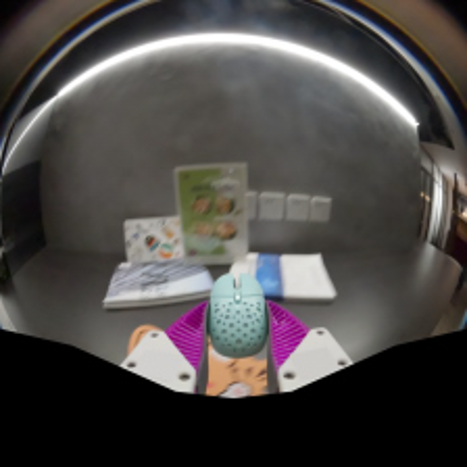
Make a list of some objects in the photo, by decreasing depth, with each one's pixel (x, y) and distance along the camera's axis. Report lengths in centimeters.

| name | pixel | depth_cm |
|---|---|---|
| white wall socket | [320, 207] | 64.3 |
| white wall socket | [297, 207] | 63.7 |
| white wall socket | [272, 205] | 62.7 |
| white wall socket | [251, 197] | 61.5 |
| white patterned card | [159, 238] | 59.6 |
| green menu sign | [211, 199] | 53.3 |
| blue and white towel | [280, 276] | 50.3 |
| orange patterned mouse pad | [244, 376] | 22.6 |

